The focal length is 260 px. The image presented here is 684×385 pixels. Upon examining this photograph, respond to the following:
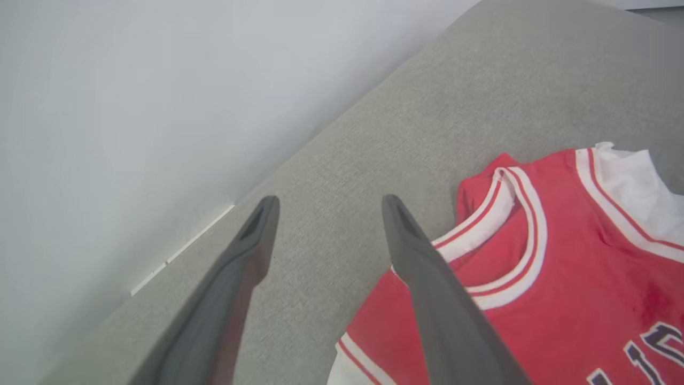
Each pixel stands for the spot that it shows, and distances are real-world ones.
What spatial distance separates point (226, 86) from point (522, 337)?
0.45 meters

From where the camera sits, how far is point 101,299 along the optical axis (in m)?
0.46

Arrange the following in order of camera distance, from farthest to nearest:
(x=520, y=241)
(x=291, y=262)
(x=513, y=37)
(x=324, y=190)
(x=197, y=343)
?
1. (x=513, y=37)
2. (x=324, y=190)
3. (x=291, y=262)
4. (x=520, y=241)
5. (x=197, y=343)

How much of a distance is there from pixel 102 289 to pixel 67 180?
249mm

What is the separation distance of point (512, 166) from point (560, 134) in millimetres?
95

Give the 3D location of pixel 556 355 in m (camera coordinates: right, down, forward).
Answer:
(0.154, 0.124, 0.176)

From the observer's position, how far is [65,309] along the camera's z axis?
419 millimetres

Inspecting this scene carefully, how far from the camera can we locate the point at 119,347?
0.27 metres

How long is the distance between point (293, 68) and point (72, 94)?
11.66 inches

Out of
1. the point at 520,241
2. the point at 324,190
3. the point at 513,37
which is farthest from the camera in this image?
the point at 513,37

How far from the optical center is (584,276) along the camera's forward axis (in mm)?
202

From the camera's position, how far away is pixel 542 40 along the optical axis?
402 mm

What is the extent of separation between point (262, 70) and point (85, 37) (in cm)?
21.4

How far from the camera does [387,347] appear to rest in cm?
21.7

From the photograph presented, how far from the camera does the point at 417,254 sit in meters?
0.08

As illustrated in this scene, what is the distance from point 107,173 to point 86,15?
198 millimetres

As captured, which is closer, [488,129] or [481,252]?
[481,252]

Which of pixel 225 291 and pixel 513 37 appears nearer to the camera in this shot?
pixel 225 291

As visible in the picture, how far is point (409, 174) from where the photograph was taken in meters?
0.31

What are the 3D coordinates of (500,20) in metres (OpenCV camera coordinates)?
(0.282, -0.287, 0.448)

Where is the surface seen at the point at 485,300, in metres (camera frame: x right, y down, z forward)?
(0.111, 0.091, 0.197)

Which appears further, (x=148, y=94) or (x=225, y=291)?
(x=148, y=94)

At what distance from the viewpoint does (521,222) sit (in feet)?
0.73
